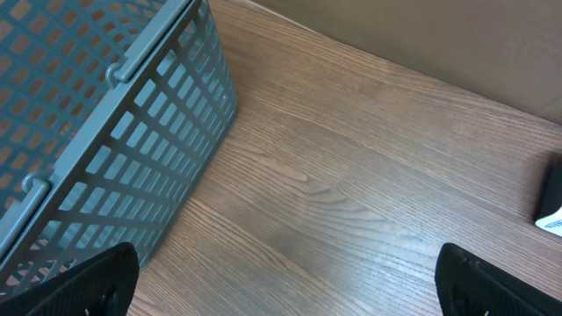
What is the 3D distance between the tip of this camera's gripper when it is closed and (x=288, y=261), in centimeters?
35.1

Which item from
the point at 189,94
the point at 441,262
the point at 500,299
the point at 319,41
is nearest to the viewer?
the point at 500,299

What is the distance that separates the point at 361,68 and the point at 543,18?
0.244m

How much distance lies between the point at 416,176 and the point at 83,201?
0.428 meters

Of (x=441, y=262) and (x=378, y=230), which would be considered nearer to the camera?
(x=441, y=262)

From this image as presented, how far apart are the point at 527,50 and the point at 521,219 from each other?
0.230 metres

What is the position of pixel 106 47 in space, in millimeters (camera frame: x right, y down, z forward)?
(-300, -191, 484)

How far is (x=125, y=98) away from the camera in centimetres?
22.5

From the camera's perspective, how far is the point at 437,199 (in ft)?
1.389

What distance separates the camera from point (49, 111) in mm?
448

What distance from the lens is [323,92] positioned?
20.03 inches

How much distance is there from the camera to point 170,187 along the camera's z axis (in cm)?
38.3

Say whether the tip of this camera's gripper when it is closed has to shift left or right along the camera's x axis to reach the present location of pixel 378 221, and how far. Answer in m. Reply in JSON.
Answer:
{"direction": "right", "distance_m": 0.145}

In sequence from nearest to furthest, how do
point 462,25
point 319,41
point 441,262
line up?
1. point 441,262
2. point 462,25
3. point 319,41

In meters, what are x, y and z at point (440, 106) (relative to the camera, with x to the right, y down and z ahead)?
(0.262, -0.087, 0.469)

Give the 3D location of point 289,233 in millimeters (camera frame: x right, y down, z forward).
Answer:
(11, 115, 437)

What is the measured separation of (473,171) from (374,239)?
0.604 feet

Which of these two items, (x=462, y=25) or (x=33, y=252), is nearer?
(x=33, y=252)

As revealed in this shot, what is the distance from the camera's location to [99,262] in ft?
0.256

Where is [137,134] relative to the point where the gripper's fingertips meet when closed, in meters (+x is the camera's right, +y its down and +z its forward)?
(-0.140, -0.057, 0.182)

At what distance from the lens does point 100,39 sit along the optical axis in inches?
18.40

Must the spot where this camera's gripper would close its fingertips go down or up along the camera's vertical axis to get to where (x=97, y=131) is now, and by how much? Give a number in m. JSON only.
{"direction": "up", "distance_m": 0.055}

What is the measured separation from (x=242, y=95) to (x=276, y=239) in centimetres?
26.6

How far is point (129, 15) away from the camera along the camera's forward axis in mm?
464

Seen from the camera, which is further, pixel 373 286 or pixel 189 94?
pixel 373 286

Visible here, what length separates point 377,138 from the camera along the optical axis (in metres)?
0.467

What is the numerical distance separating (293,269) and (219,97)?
10.68 inches
